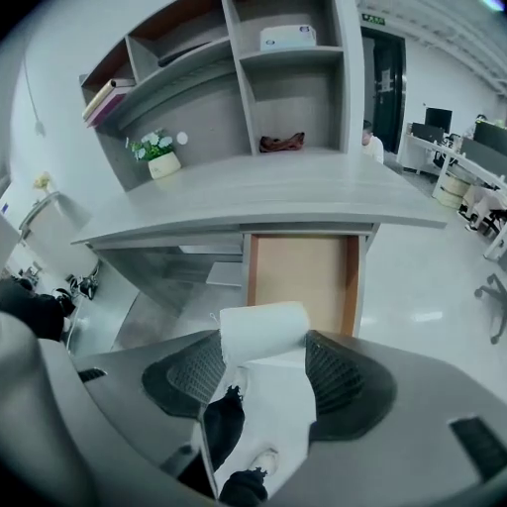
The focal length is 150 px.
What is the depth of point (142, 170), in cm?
48.2
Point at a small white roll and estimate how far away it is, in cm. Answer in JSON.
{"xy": [261, 332], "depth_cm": 7.7}
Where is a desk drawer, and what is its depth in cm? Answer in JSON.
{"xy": [318, 271], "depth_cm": 24.7}
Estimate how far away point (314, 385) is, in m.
0.064
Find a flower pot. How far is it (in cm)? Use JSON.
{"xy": [166, 164], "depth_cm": 42.5}
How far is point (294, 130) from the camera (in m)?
0.378
